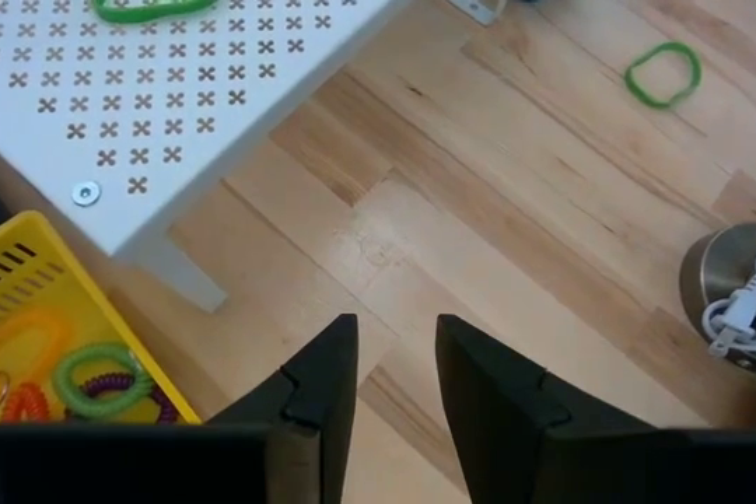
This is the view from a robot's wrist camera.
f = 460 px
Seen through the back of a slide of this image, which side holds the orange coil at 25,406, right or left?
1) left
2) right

2

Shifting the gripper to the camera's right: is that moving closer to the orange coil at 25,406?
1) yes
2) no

2

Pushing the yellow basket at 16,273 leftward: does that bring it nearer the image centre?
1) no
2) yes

1

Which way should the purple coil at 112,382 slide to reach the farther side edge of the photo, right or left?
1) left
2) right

2

